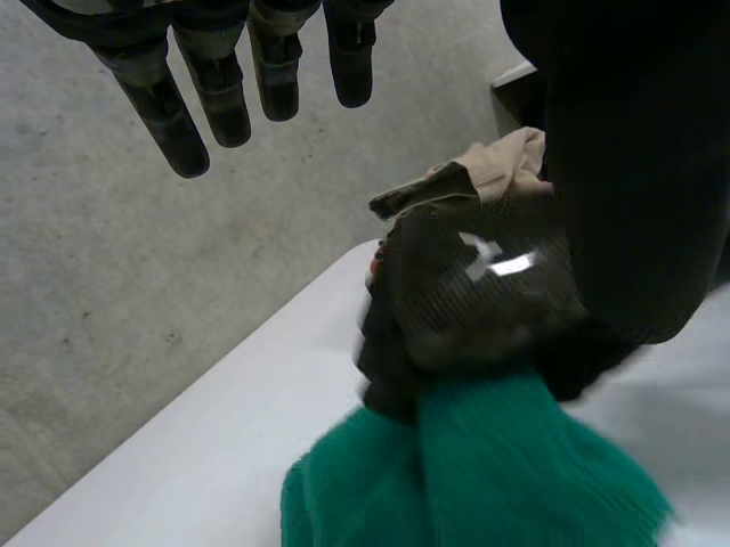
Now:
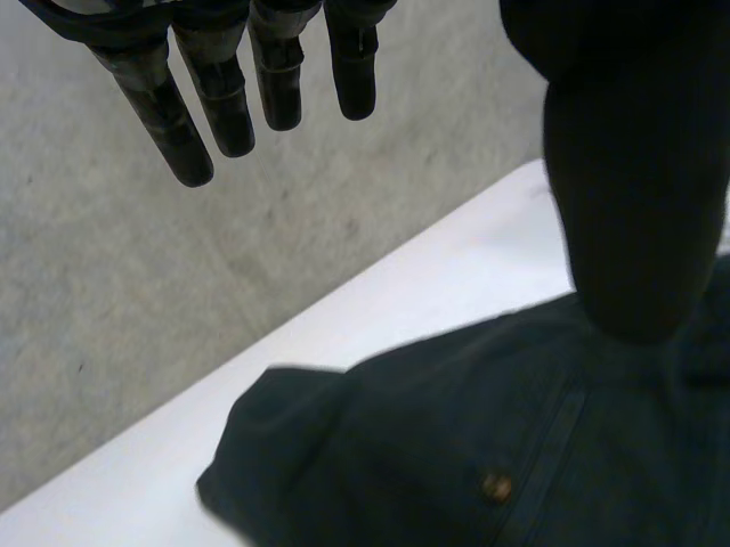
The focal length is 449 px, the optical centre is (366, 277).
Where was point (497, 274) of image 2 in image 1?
[322, 382]
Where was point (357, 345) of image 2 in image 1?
[174, 493]
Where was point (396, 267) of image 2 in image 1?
[226, 377]
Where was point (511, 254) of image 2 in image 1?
[335, 357]
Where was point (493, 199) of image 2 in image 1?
[324, 289]
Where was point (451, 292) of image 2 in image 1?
[276, 409]
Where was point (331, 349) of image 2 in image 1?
[144, 501]
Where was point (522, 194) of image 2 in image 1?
[350, 282]
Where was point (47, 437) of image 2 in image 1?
out of view
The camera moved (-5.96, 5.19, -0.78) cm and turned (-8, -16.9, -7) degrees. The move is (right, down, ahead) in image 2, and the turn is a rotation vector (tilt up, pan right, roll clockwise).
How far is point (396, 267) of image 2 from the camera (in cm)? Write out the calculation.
In image 1: (226, 377)
Lens distortion: small
Corrected for the turn = (226, 377) rotated by (8, 16.9, 7) degrees = (357, 301)
Parallax in x = 357 - 396 = -39 px
Pixels from centre = 357 - 366 = -9 px
Depth = (focal length · move right - pixels from centre · move ahead) / parallax = (449 · (-5.96) - (-9) · (-0.78)) / (-39) = (-2676.04 - 7.02) / (-39) = -2683.06 / (-39) = 68.8 cm
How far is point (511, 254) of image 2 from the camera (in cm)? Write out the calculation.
In image 1: (335, 357)
Lens distortion: small
Corrected for the turn = (335, 357) rotated by (8, 16.9, 7) degrees = (463, 298)
Parallax in x = 463 - 511 = -48 px
Pixels from centre = 463 - 366 = 97 px
Depth = (focal length · move right - pixels from centre · move ahead) / parallax = (449 · (-5.96) - 97 · (-0.78)) / (-48) = (-2676.04 - (-75.66)) / (-48) = -2600.38 / (-48) = 54.2 cm
